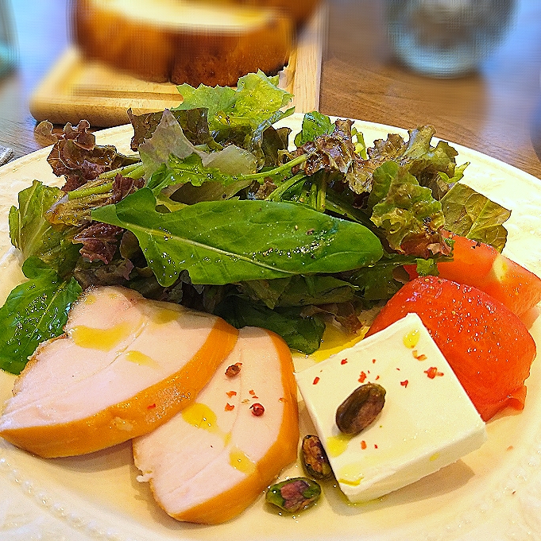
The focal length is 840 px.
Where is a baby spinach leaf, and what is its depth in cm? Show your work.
Position in the image: (240, 239)
Edge pixels: (90, 216), (379, 249)
Size in the image = √((379 - 90)² + (249 - 216)²) = 291 px
Actual size ≈ 8.3 cm
Depth = focal length × actual size / size in the image = 840 × 8.3 / 291 = 24.0 cm
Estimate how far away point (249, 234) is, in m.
0.240
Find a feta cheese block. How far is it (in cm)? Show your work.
Position in the image: (404, 416)
Edge pixels: (382, 330), (400, 486)
Size in the image = √((400 - 382)² + (486 - 330)²) = 157 px
Actual size ≈ 4.2 cm
Depth = focal length × actual size / size in the image = 840 × 4.2 / 157 = 22.5 cm
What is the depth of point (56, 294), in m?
0.267
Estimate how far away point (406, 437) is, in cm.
21.8
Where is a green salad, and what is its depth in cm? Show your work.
Position in the image: (237, 218)
Edge pixels: (10, 239), (500, 205)
Size in the image = √((500 - 10)² + (239 - 205)²) = 491 px
Actual size ≈ 15.2 cm
Depth = focal length × actual size / size in the image = 840 × 15.2 / 491 = 26.0 cm
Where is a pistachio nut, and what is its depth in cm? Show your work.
Position in the image: (361, 408)
Edge pixels: (341, 430), (382, 386)
Size in the image = √((382 - 341)² + (430 - 386)²) = 60 px
Actual size ≈ 1.6 cm
Depth = focal length × actual size / size in the image = 840 × 1.6 / 60 = 22.4 cm
